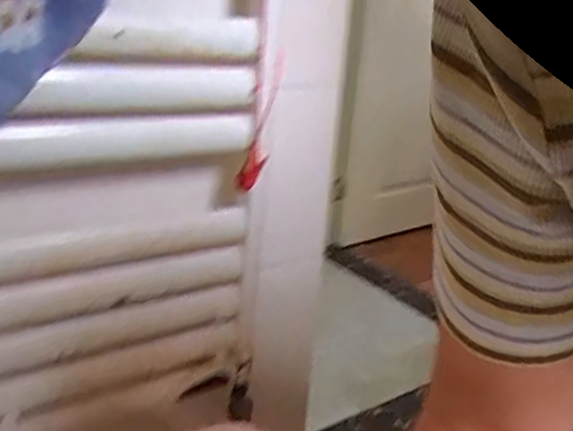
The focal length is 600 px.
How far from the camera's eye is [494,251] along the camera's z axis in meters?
0.28

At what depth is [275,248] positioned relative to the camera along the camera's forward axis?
0.97 meters

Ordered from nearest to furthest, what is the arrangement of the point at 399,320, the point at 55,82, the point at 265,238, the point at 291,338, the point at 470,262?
the point at 470,262 < the point at 55,82 < the point at 265,238 < the point at 291,338 < the point at 399,320

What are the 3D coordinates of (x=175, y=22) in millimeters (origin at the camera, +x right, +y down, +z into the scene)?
(-145, -251, 790)

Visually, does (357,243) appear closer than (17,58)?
No

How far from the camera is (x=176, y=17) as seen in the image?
78.8 cm

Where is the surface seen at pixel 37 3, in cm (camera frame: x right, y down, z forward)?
(-25.0, -21.2, 60.5)

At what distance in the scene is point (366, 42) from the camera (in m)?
2.37

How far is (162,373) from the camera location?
2.928 ft

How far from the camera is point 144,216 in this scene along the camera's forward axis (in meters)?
0.83

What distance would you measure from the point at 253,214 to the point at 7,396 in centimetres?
39.9

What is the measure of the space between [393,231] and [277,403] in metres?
1.72

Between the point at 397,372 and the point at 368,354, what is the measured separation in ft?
0.40

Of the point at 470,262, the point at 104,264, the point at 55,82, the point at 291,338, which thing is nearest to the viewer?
the point at 470,262

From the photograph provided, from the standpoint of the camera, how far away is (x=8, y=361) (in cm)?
75.6

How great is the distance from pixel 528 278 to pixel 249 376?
76.7cm

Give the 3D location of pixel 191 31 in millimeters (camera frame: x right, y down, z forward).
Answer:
(-130, -250, 826)

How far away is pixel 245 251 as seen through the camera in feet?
2.95

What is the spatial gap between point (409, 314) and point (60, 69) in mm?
1820

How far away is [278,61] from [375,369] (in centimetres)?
154.0

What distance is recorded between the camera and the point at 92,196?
772mm

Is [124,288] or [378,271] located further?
[378,271]

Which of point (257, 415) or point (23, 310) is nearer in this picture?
point (23, 310)
